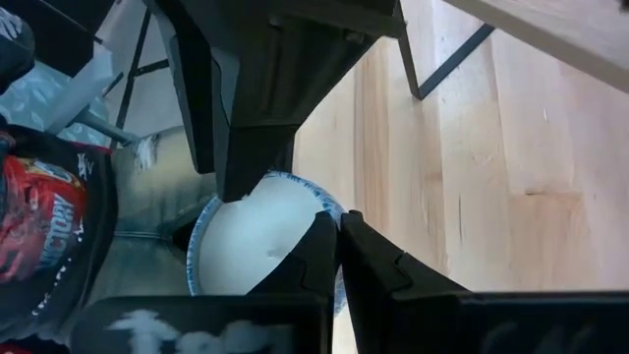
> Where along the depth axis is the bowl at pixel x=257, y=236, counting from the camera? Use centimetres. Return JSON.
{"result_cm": 11.3}
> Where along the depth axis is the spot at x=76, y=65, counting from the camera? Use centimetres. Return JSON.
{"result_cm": 209.9}
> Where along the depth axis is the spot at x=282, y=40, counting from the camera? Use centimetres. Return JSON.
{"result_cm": 8.2}
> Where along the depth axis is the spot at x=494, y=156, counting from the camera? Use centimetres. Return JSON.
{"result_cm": 24.7}
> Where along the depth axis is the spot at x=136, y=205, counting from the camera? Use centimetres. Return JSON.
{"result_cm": 63.9}
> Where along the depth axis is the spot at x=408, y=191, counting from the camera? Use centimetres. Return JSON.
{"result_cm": 26.8}
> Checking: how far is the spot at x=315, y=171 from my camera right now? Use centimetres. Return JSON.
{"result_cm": 30.9}
